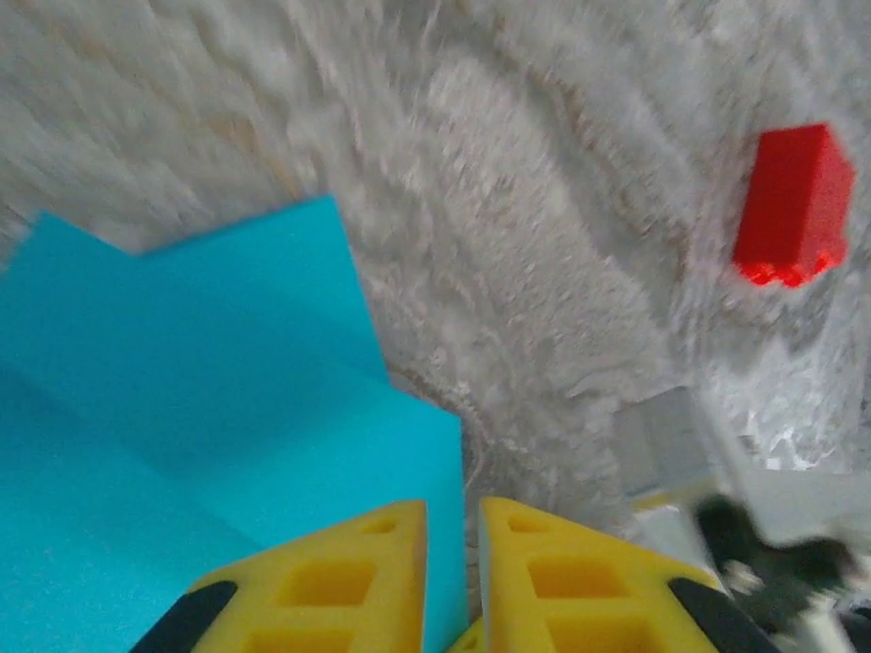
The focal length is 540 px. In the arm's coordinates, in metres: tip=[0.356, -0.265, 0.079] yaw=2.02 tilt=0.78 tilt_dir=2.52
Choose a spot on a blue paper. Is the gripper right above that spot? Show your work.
Blue paper: at (289, 442)
Spot straight below the gripper: (321, 458)
Offset right in the image ≈ -0.008 m
Offset up in the image ≈ 0.006 m
Image right, in the arm's axes = (cos(yaw), sin(yaw)) = (cos(2.02), sin(2.02)) = (-0.434, 0.901)
Image up, in the arm's axes = (-sin(yaw), cos(yaw)) = (-0.901, -0.434)
Move = offset right × image right + offset up × image up = -0.008 × (-0.434, 0.901) + 0.006 × (-0.901, -0.434) = (-0.002, -0.010) m
New position = tip + move = (0.356, -0.265) + (-0.002, -0.010) = (0.354, -0.275) m
Distance to move = √((-0.002)² + (-0.010)²) = 0.010 m
Lined up (within 0.02 m)? 0.010 < 0.02, so yes
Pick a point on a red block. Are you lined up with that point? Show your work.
Red block: at (791, 234)
Spot straight below the gripper: (321, 458)
Offset right in the image ≈ 0.253 m
Offset up in the image ≈ 0.064 m
Image right, in the arm's axes = (cos(yaw), sin(yaw)) = (cos(2.02), sin(2.02)) = (-0.434, 0.901)
Image up, in the arm's axes = (-sin(yaw), cos(yaw)) = (-0.901, -0.434)
Move = offset right × image right + offset up × image up = 0.253 × (-0.434, 0.901) + 0.064 × (-0.901, -0.434) = (-0.167, 0.200) m
New position = tip + move = (0.356, -0.265) + (-0.167, 0.200) = (0.189, -0.065) m
Distance to move = √((-0.167)² + 0.200²) = 0.261 m
Lined up (within 0.02 m)? 0.261 ≥ 0.02, so no
